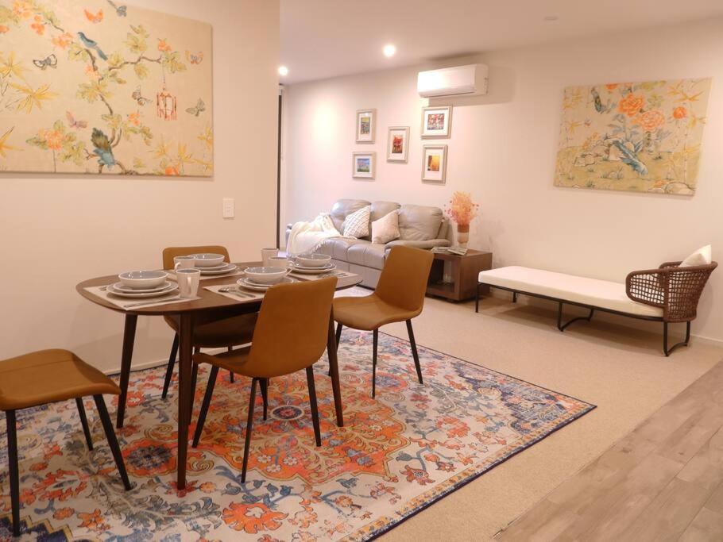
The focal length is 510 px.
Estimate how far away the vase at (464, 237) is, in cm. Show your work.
Edge pixels: (463, 224), (463, 248)
Actual size: about 26.3 cm
Size in the image = 248 - 224 = 24 px
Depth = focal length * actual size / size in the image = 510 * 26.3 / 24 = 558.9 cm
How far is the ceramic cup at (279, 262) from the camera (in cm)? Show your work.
Edge pixels: (267, 261), (291, 262)
Actual size: about 12.2 cm
Size in the image = sqrt((291 - 267)^2 + (262 - 261)^2) = 24 px
Depth = focal length * actual size / size in the image = 510 * 12.2 / 24 = 259.2 cm
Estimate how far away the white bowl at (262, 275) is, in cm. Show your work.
Edge pixels: (243, 273), (288, 274)
Actual size: about 20.8 cm
Size in the image = sqrt((288 - 243)^2 + (274 - 273)^2) = 45 px
Depth = focal length * actual size / size in the image = 510 * 20.8 / 45 = 235.7 cm
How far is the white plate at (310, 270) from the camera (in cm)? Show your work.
Edge pixels: (291, 270), (336, 268)
Actual size: about 23.5 cm
Size in the image = sqrt((336 - 291)^2 + (270 - 268)^2) = 45 px
Depth = focal length * actual size / size in the image = 510 * 23.5 / 45 = 266.3 cm
